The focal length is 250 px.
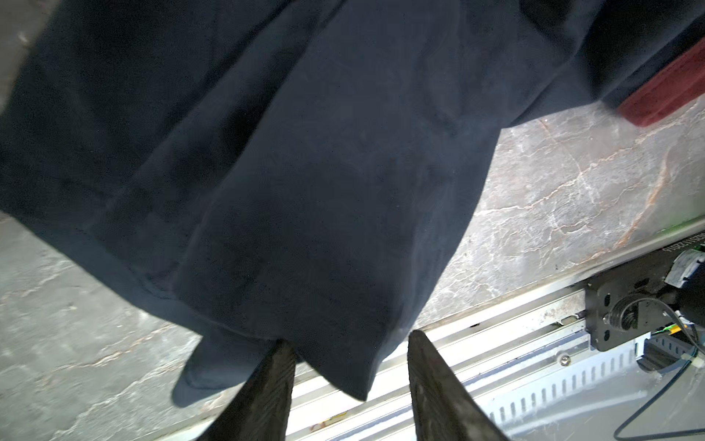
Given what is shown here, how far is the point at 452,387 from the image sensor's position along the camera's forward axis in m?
0.07

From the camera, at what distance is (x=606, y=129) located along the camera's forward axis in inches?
7.32

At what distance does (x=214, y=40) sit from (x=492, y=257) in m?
0.22

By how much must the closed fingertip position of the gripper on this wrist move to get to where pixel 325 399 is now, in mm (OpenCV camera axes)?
(-20, 85, 99)

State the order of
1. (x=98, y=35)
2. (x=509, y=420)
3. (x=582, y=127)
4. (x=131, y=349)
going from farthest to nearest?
1. (x=509, y=420)
2. (x=582, y=127)
3. (x=131, y=349)
4. (x=98, y=35)

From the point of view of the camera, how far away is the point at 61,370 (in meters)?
0.15

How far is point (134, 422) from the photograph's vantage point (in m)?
0.17

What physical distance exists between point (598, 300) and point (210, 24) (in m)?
0.33

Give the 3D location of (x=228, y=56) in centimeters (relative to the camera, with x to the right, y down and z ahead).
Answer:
(-5.7, -6.8, 11.5)

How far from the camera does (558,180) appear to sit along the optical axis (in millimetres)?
189

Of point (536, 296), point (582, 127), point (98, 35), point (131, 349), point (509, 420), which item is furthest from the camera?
point (509, 420)

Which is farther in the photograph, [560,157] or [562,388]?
[562,388]

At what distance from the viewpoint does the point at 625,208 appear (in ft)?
0.68

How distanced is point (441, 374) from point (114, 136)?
0.16 m

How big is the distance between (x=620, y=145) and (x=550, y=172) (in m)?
0.06

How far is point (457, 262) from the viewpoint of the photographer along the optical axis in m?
0.19

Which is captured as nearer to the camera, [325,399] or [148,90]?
[148,90]

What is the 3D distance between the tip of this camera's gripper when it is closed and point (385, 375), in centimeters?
12.9

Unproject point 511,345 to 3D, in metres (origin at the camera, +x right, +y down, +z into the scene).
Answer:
(0.140, 0.107, 0.215)

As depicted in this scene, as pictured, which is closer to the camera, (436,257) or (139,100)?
(139,100)

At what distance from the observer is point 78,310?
15.0cm

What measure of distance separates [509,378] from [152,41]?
0.33m

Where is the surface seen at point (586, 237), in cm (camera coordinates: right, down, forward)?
(19.6, 1.8, 20.6)

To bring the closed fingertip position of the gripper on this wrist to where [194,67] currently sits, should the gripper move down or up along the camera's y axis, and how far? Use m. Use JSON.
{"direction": "up", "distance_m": 0.114}

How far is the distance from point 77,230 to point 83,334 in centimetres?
7.0

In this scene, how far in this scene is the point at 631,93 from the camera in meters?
0.18

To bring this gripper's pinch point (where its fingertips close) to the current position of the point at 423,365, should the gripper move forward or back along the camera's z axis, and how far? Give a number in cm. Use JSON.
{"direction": "back", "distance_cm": 1.7}
